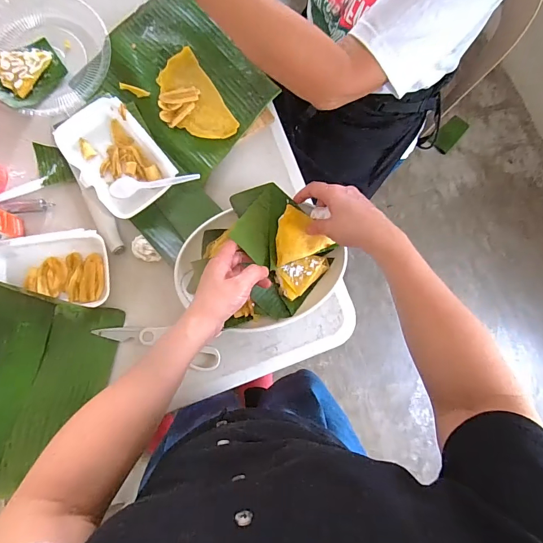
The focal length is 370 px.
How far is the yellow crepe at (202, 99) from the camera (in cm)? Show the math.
Endpoints: (170, 57), (224, 139)
Physical size: about 15.5 cm
Apparent size = sqrt((224 - 170)^2 + (139 - 57)^2) = 98 px
Depth = focal length * physical size / apparent size = 370 * 15.5 / 98 = 58.5 cm
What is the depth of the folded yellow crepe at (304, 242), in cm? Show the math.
Endpoints: (289, 204), (288, 264)
Physical size: about 8.4 cm
Apparent size = sqrt((289 - 288)^2 + (264 - 204)^2) = 60 px
Depth = focal length * physical size / apparent size = 370 * 8.4 / 60 = 51.8 cm
